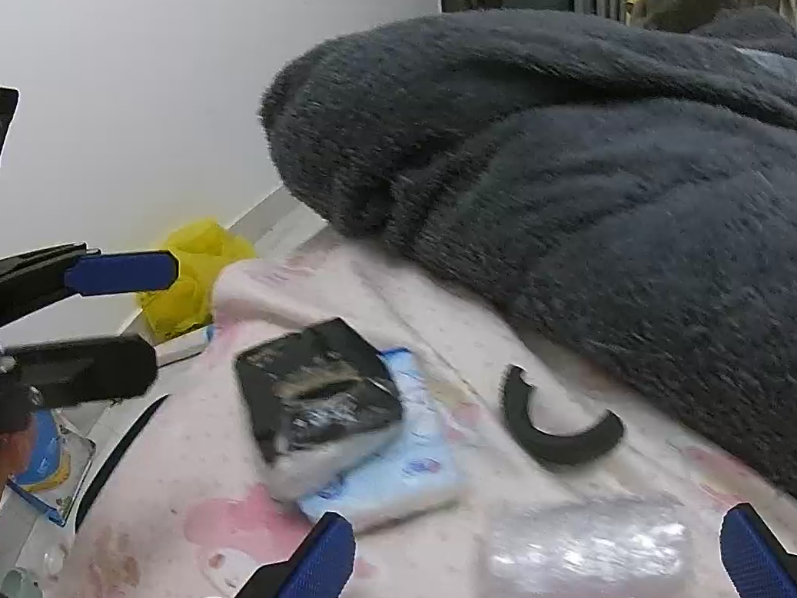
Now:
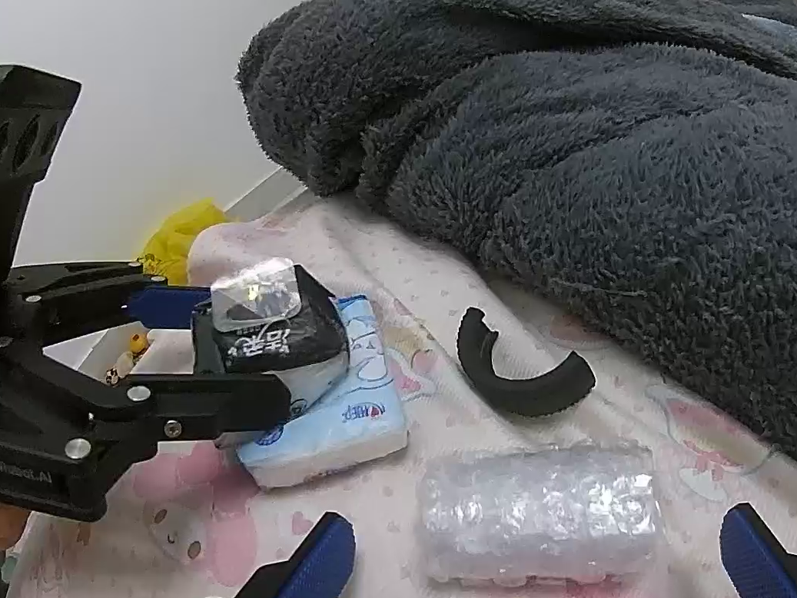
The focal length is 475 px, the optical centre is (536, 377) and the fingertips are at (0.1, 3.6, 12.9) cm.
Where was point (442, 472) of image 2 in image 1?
[504, 524]
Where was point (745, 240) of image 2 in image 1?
[763, 313]
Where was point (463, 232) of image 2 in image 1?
[495, 286]
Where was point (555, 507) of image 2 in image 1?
[604, 553]
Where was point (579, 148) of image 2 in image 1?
[609, 213]
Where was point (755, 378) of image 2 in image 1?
[765, 431]
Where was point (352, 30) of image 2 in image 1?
[382, 78]
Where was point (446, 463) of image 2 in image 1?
[506, 515]
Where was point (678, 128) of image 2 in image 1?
[701, 197]
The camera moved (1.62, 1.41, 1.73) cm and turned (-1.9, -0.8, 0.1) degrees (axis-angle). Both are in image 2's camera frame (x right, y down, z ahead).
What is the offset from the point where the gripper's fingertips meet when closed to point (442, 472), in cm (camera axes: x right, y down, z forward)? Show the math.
Same point in image 1: (504, 524)
Lens distortion: small
Corrected for the turn = (504, 524) rotated by (1.9, 0.8, -0.1) degrees = (511, 507)
Shift in x = 511 - 442 = 69 px
Pixels from centre = 511 - 536 = -25 px
Depth = (focal length * move right - pixels from centre * move ahead) / shift = (475 * 1.62 - (-25) * 1.73) / 69 = (769.5 - (-43.25)) / 69 = 812.75 / 69 = 11.8 cm
Right of the camera = (x - centre x) * depth / focal length = (442 - 536) * 11.8 / 475 = -2.3 cm
Down from the camera = (y - centre y) * depth / focal length = (472 - 377) * 11.8 / 475 = 2.4 cm
From the fingertips = (right, down, depth) - fingertips = (-2.3, 2.4, 11.8) - (0.1, 3.6, 12.9) = (-2.4, -1.2, -1.1) cm
Is that point where the fingertips would close? maybe
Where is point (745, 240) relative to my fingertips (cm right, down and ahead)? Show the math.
Same point in image 1: (763, 313)
Lens distortion: too large to triangulate
Depth: about 12.7 cm
Right of the camera: about 6.2 cm
Down from the camera: about -4.1 cm
From the fingertips = (right, down, depth) - fingertips = (6.2, -4.1, 12.7) - (0.1, 3.6, 12.9) = (6.1, -7.7, -0.2) cm
Is that point where the fingertips would close? no
